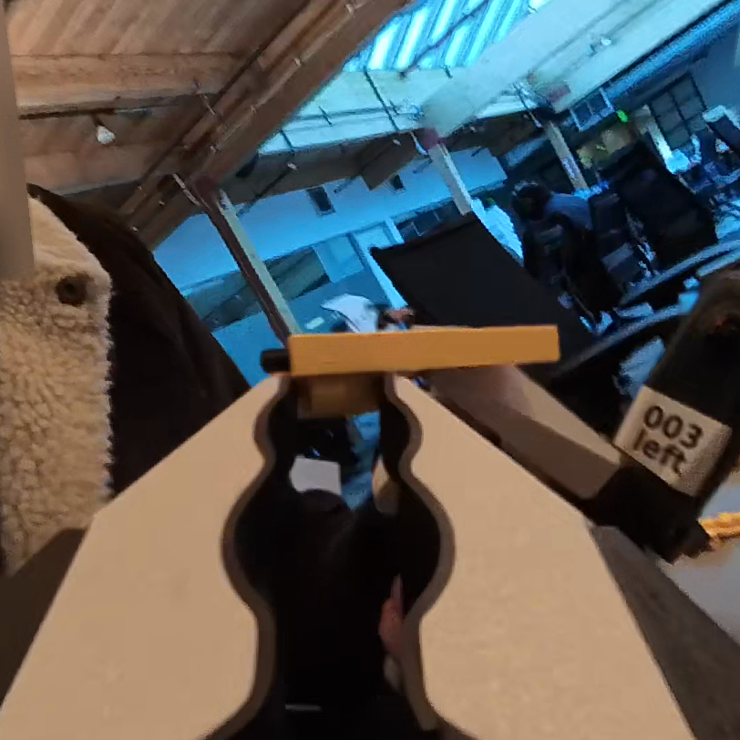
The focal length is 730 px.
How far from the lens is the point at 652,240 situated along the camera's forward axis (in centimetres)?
329.7

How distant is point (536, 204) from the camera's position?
13.559 feet

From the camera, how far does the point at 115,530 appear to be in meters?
0.091

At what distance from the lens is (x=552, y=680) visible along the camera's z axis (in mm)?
71

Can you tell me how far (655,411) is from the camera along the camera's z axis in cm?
29.3

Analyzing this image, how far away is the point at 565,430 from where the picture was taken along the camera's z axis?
0.190 meters

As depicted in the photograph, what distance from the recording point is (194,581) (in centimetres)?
8.3
